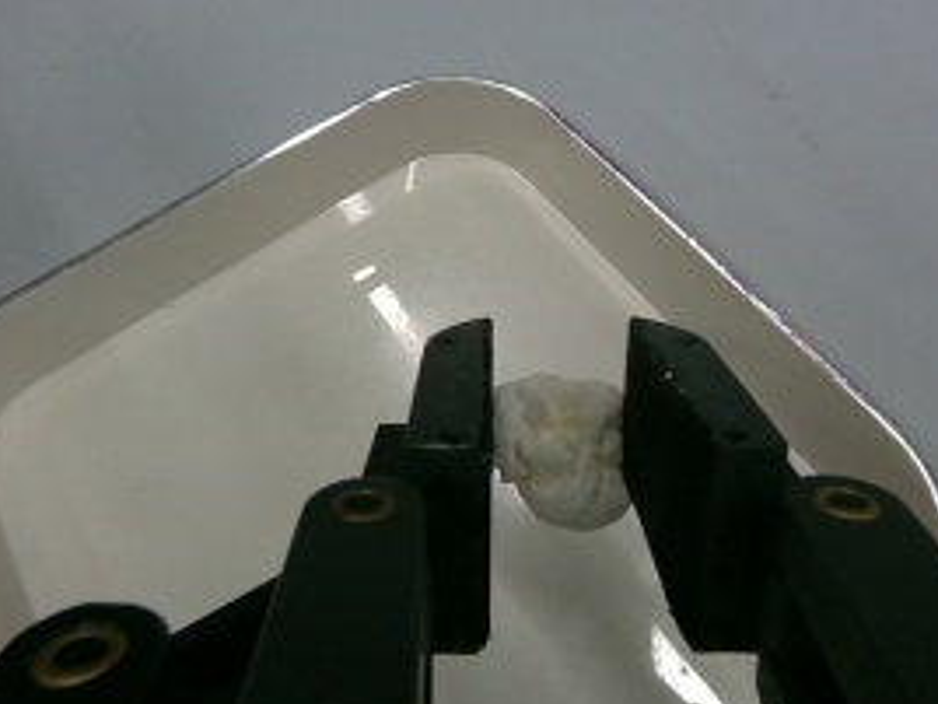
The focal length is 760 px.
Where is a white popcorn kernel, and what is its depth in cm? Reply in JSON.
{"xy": [554, 422], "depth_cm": 9.1}
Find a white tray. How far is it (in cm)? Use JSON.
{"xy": [113, 436], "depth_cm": 15.2}
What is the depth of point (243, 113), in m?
0.198
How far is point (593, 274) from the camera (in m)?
0.163
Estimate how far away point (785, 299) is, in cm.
15.9
